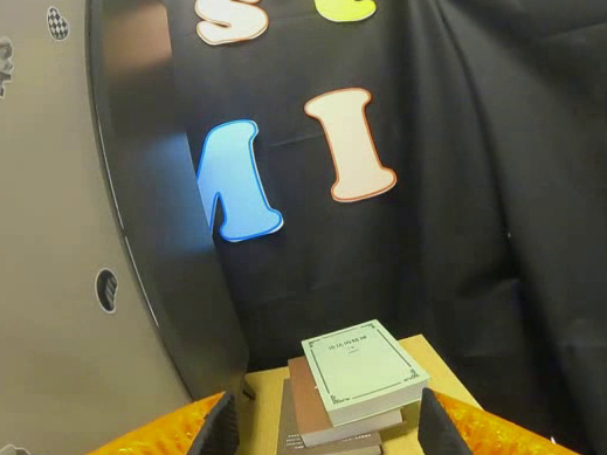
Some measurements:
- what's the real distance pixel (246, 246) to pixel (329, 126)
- approx. 34.5cm
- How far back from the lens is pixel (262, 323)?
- approx. 79.7cm
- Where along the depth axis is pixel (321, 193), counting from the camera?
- approx. 79.0cm
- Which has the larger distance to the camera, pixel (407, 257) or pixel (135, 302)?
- pixel (407, 257)
